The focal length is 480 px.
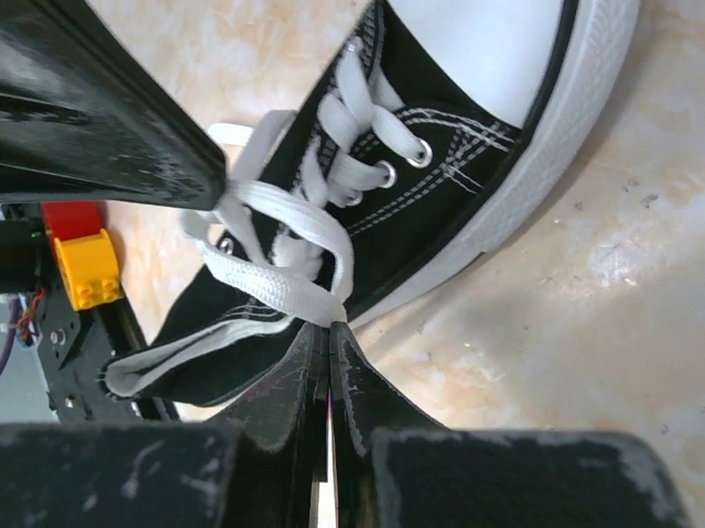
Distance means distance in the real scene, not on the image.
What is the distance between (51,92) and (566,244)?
0.150 meters

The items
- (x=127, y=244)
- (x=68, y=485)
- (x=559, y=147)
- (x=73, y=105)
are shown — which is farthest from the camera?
(x=127, y=244)

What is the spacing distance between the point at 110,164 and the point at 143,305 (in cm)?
22.7

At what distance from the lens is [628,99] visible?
0.471 ft

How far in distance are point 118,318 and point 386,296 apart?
0.868 feet

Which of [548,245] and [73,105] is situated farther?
[548,245]

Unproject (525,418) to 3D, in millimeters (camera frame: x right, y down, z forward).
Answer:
(60, 53, 164)

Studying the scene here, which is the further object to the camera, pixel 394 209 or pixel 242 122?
pixel 242 122

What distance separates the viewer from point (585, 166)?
0.497 ft

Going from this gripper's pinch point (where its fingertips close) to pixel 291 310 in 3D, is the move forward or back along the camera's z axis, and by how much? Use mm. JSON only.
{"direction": "back", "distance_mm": 18}

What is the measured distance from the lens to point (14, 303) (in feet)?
1.525

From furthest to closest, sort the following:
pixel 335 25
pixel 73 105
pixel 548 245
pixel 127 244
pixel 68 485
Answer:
pixel 127 244 → pixel 335 25 → pixel 548 245 → pixel 73 105 → pixel 68 485

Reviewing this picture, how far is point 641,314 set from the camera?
0.143 metres

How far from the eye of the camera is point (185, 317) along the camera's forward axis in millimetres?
231

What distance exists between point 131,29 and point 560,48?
304mm

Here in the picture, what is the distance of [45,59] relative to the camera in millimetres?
97

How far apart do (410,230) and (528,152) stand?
0.044 meters

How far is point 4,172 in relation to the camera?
0.120m

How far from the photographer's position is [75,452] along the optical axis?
3.2 cm

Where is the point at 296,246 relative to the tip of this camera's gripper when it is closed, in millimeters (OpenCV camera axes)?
(-11, -27, 12)

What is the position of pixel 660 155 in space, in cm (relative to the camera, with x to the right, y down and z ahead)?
(8.9, -3.1, 13.9)

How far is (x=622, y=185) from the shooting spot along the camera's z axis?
0.476 feet

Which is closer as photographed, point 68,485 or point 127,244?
point 68,485

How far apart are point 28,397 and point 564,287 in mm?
499

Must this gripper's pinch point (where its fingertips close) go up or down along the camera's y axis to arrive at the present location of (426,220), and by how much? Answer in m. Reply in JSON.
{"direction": "up", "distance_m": 0.036}

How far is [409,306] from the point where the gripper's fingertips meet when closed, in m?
0.053

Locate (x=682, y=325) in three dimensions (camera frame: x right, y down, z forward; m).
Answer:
(0.094, 0.017, 0.137)
